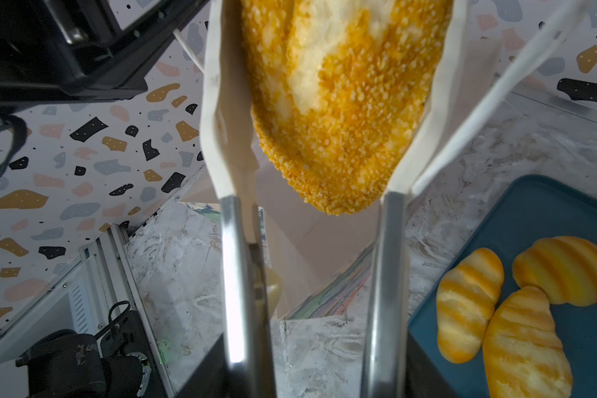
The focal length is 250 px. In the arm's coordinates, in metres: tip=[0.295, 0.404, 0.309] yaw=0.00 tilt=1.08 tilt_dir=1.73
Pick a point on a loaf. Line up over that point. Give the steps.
Loaf: at (335, 92)
Where the gripper would land: (379, 349)
Offset right in the picture ≈ 0.019 m, ignoring height (the point only appears left of the landing spot because of the viewpoint)
Offset up in the picture ≈ 0.063 m
Picture right, in the arm's axes = (cos(yaw), sin(yaw)) = (cos(0.00), sin(0.00)) = (1.000, 0.000)
Picture up, in the arm's axes = (-sin(yaw), cos(yaw)) = (0.000, 1.000)
Move = offset right × picture right + offset up × picture up = 0.019 × (1.000, 0.000) + 0.063 × (0.000, 1.000) = (0.019, 0.063) m
Target = tip + move = (0.295, 0.404) + (0.019, 0.063) = (0.314, 0.467) m
Distance to move = √(0.019² + 0.063²) = 0.066 m
Lined up before moving (within 0.02 m)? 0.066 ≥ 0.02, so no
